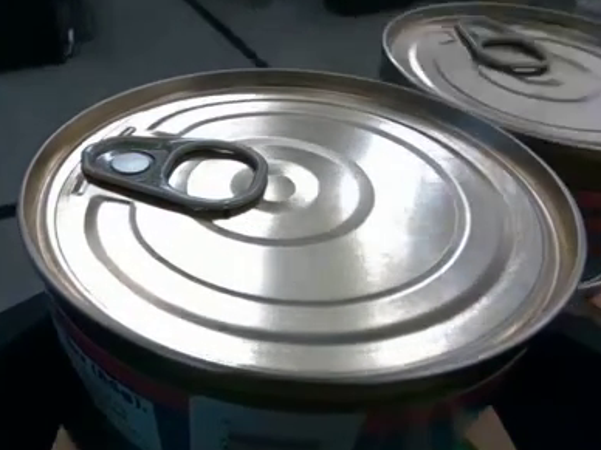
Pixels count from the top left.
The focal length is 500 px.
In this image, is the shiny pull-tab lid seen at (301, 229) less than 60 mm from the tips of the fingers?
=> Yes.
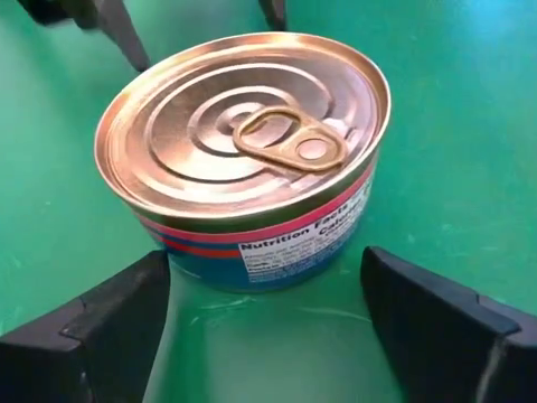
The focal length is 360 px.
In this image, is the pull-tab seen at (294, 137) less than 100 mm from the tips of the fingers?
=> Yes.
